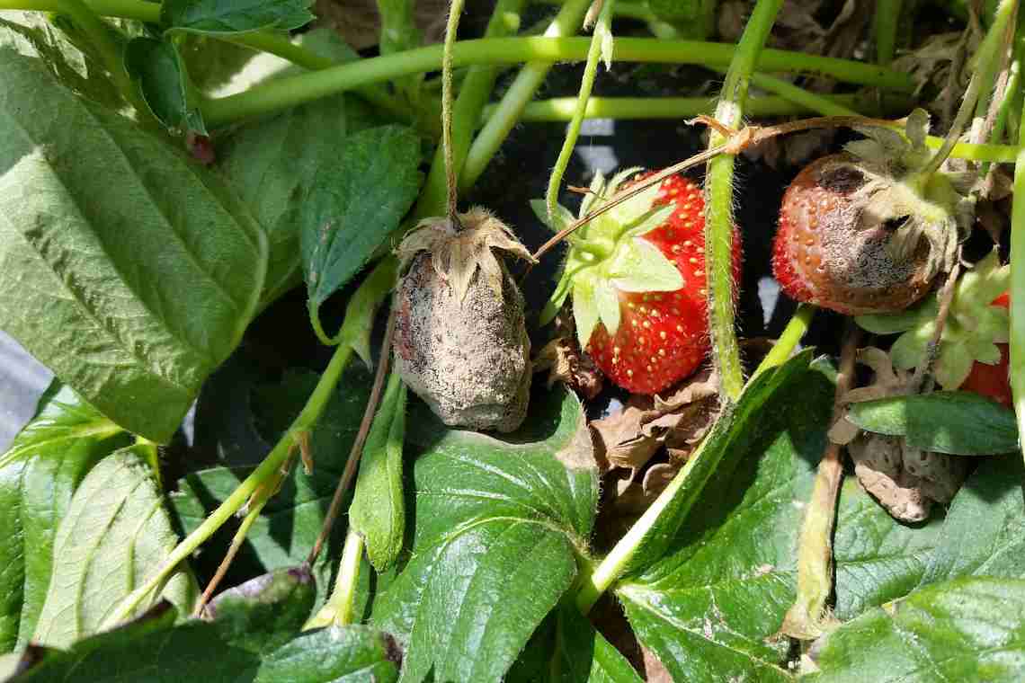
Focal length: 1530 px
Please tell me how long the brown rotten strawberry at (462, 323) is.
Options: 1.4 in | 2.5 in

1.4 in

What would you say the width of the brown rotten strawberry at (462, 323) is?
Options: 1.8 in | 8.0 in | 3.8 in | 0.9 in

0.9 in

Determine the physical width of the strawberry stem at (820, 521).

0.2 in

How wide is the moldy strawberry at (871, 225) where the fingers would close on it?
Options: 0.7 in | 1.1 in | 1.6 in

1.1 in

